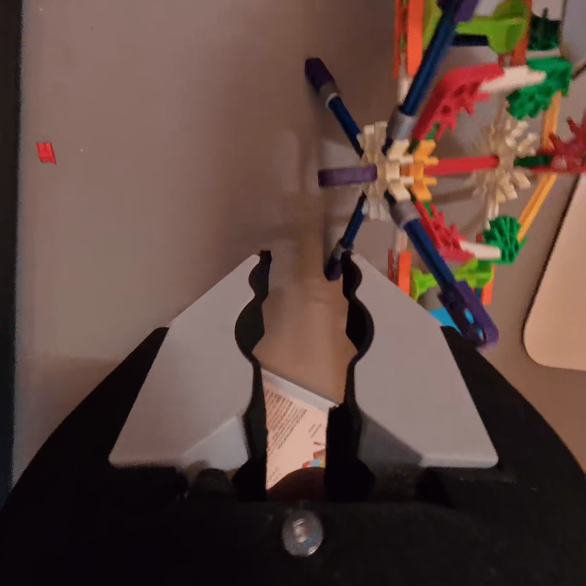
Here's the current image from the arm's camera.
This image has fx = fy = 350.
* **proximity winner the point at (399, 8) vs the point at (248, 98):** point at (399, 8)
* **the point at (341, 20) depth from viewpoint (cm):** 17.6
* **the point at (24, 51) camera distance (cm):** 16.6
